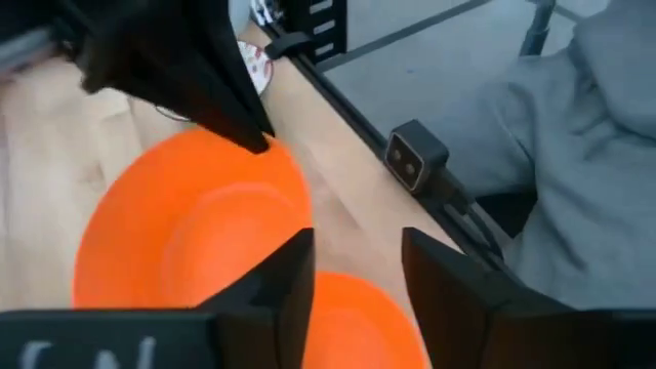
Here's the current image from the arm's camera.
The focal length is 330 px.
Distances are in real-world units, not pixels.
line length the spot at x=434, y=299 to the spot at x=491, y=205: 60 centimeters
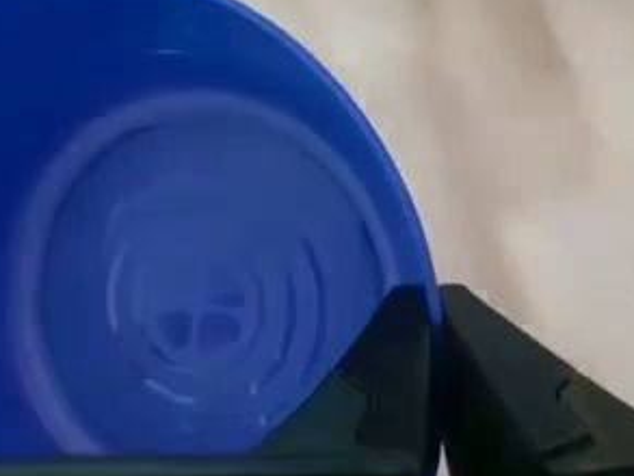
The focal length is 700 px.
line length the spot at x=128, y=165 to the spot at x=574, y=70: 19 centimeters
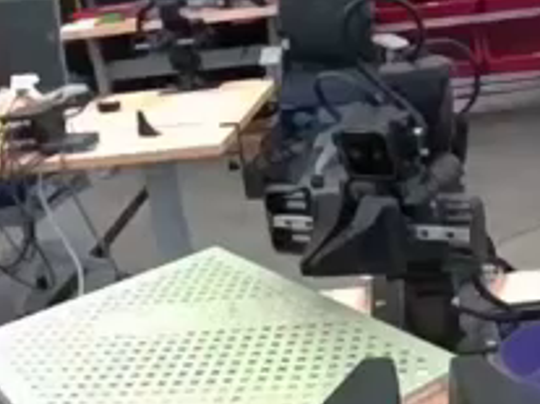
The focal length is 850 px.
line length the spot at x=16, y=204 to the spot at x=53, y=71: 58 centimeters
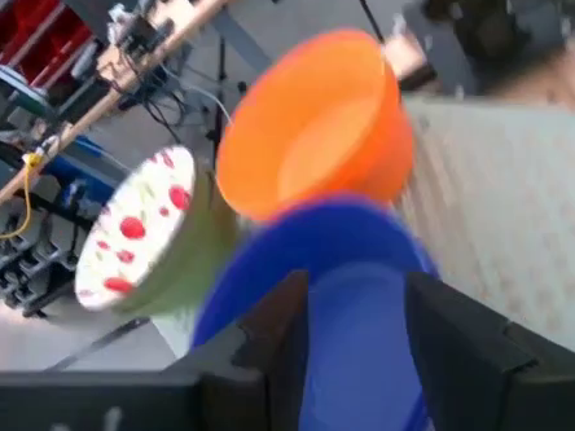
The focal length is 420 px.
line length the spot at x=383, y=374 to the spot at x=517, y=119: 14 centimeters
